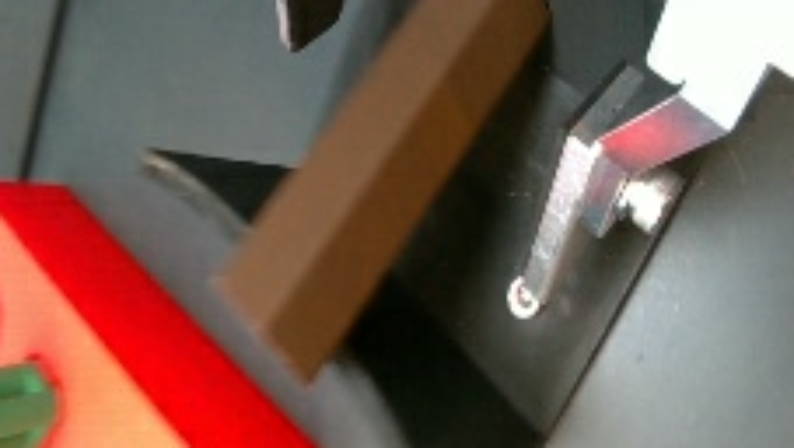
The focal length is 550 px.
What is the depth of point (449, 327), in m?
0.184
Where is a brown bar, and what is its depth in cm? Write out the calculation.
Pixel: (327, 239)
Edges: (339, 115), (441, 182)
Span in pixels = √((441 - 339)² + (182 - 115)²) = 122 px
True span ≈ 2.9 cm
Distance from the camera = focal length · true span / span in pixels = 550 · 2.9 / 122 = 13.1 cm
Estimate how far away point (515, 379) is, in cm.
17.1
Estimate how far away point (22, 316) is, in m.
0.264
